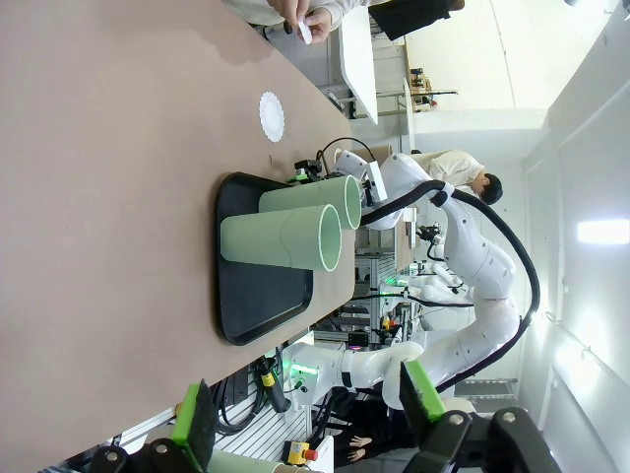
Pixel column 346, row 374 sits 957 millimeters from the camera.
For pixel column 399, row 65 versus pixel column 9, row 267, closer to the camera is pixel column 9, row 267.
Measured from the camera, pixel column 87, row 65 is 266 millimeters away.
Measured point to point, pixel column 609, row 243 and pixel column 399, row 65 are 2641 millimeters apart.
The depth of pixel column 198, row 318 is 458 millimeters.
